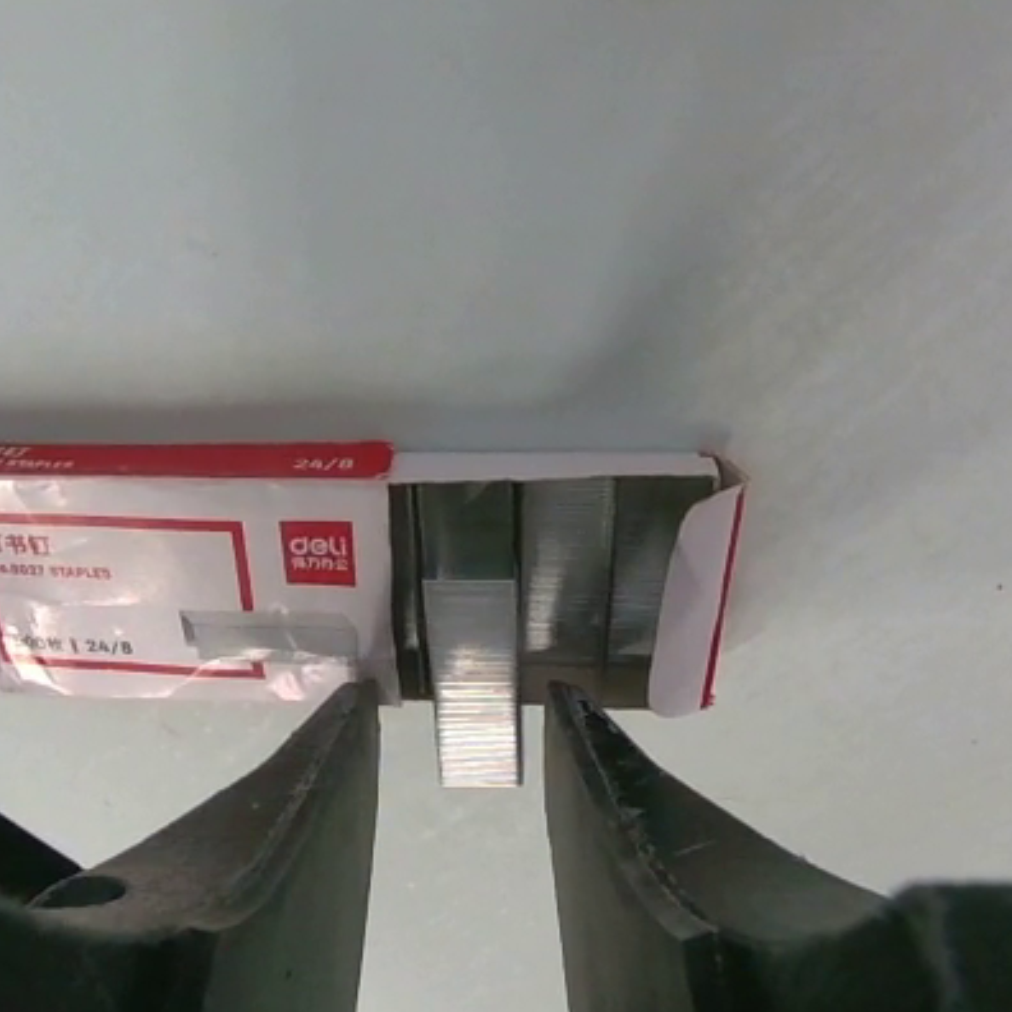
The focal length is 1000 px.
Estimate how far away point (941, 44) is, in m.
0.110
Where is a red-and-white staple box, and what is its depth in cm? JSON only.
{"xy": [149, 571], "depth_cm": 14.5}
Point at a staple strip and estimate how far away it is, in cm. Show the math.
Position in the image: (474, 660)
Endpoints: (434, 684), (518, 682)
Size in pixels = sqrt((518 - 434)**2 + (684 - 682)**2) = 84 px
Real size ~ 1.3 cm
Distance from the camera = focal length * real size / size in pixels = 1000 * 1.3 / 84 = 15.5 cm
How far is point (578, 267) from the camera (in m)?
0.126
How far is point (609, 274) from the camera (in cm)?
12.7
